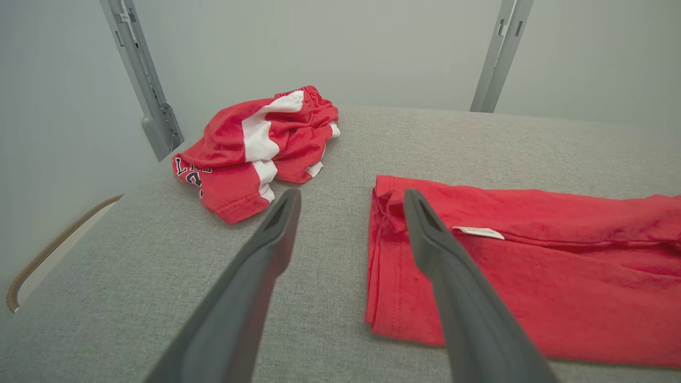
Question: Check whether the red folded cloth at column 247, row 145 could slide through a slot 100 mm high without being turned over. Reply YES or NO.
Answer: YES

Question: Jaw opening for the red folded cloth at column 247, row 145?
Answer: 96 mm

